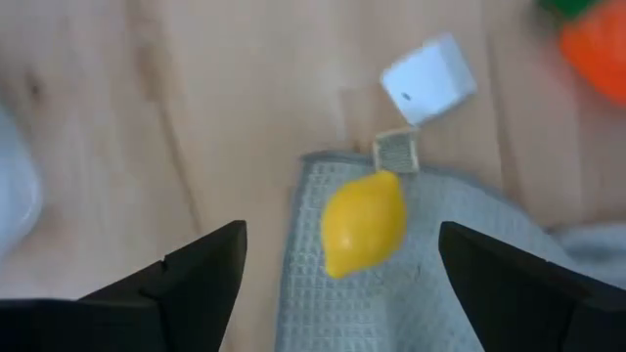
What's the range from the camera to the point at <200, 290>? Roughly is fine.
7 centimetres.
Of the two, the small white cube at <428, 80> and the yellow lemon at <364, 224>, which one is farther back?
The more distant is the small white cube.
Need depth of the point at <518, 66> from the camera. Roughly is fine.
About 22 centimetres.
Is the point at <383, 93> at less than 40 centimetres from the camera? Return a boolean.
True
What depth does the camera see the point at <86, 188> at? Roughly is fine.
About 22 centimetres.
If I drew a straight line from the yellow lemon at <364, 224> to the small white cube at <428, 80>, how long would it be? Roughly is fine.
roughly 11 centimetres
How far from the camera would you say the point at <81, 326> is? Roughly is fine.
Depth: 4 centimetres.
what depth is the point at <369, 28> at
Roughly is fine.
Its depth is about 22 centimetres.
